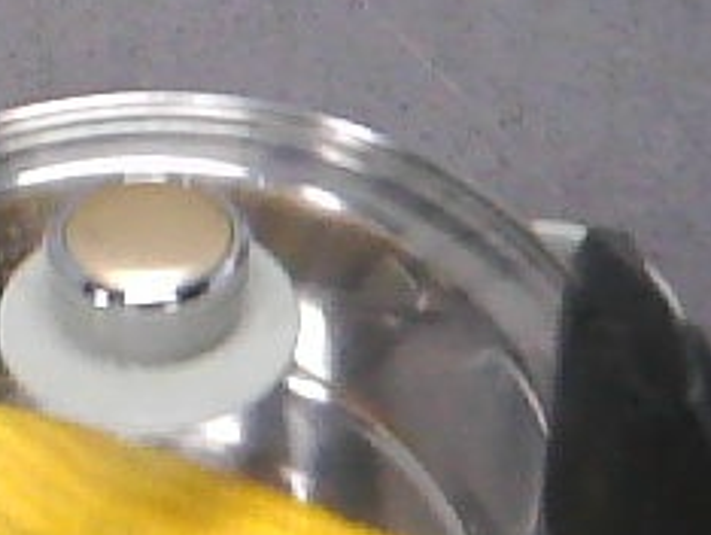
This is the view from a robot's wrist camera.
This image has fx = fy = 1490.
- Does the round knob fall inside the left half of the frame?
= yes
- If this photo were cropped to just its left half, would most of the round knob survive the crop?
= yes
